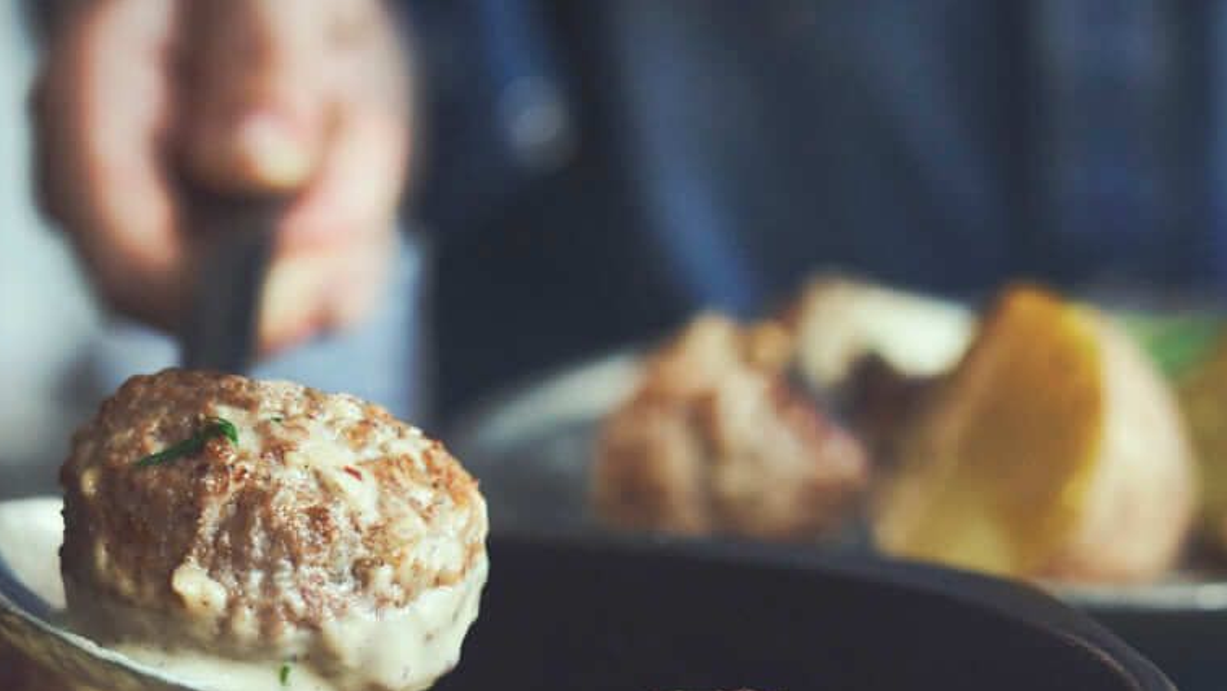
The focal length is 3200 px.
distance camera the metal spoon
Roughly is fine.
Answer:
41 centimeters.
